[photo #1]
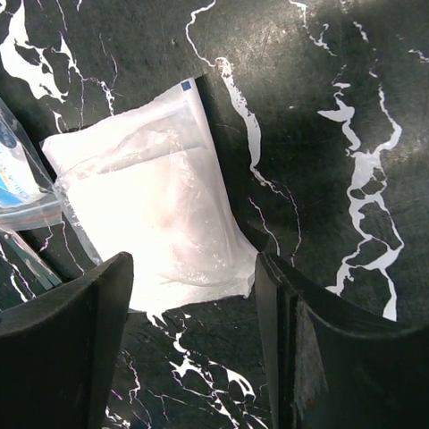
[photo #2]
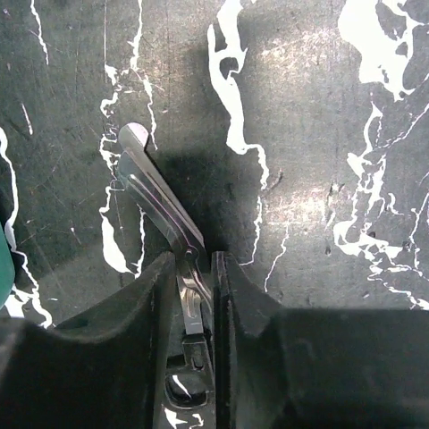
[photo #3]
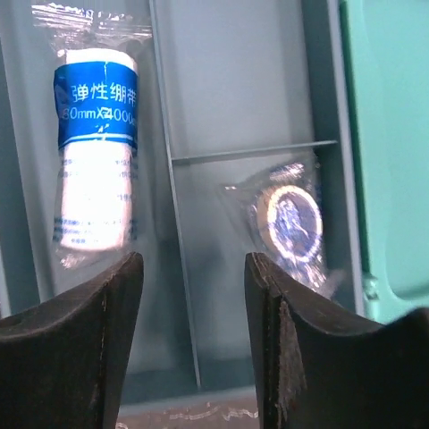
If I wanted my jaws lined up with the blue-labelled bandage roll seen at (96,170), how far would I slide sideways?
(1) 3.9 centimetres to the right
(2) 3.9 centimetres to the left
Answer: 2
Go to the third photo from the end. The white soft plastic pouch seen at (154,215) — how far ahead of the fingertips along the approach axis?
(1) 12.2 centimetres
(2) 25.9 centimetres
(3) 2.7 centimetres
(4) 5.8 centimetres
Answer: 3
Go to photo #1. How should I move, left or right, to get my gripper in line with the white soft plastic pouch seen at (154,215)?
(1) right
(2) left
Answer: 2
